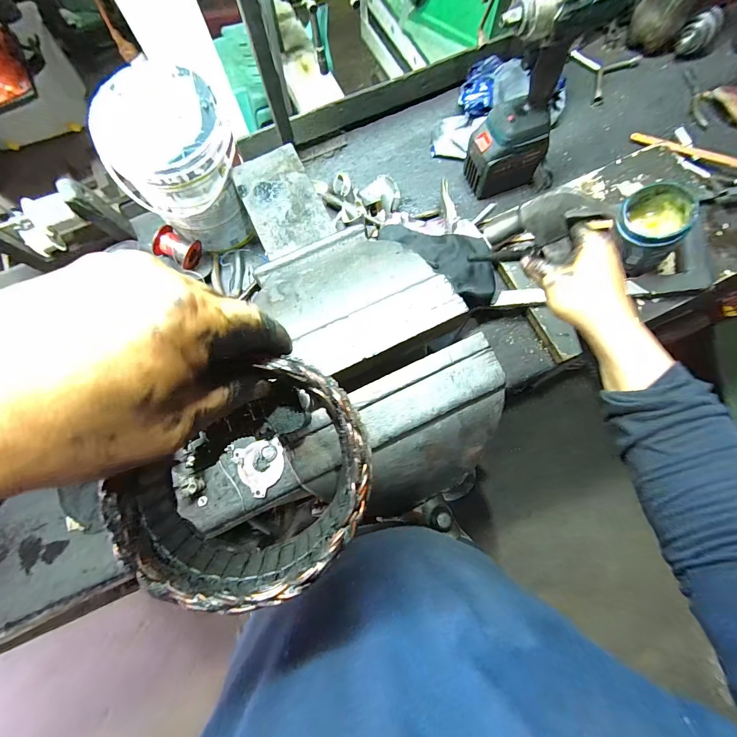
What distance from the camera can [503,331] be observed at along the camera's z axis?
599mm

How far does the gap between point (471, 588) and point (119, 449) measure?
0.260m

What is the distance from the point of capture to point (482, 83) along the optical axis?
25.82 inches

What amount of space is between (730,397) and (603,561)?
66.1cm

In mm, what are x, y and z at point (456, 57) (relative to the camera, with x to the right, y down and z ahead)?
(170, -597, 683)

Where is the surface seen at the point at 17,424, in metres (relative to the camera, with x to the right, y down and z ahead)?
(-0.107, 0.017, 0.108)

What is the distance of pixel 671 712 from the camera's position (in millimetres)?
169

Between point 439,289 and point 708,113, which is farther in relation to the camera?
point 708,113

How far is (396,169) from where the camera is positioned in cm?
69.5

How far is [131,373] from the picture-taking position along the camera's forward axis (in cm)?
11.9

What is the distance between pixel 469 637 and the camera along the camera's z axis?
0.227 meters

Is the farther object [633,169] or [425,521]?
[633,169]

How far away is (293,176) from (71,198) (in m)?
0.333

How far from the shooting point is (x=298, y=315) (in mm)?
338

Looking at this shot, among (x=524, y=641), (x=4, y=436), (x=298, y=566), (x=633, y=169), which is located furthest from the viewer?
(x=633, y=169)

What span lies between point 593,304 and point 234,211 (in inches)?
20.74

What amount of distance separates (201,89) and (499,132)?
45.0cm

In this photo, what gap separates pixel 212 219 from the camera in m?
0.567

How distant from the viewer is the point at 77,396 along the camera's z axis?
112 mm

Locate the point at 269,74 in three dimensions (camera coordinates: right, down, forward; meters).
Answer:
(-0.145, -0.432, 0.522)

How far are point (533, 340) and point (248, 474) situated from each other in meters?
0.510

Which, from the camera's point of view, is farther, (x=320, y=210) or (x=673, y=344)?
(x=673, y=344)

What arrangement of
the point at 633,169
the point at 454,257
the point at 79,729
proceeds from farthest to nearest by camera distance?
the point at 79,729 > the point at 633,169 > the point at 454,257
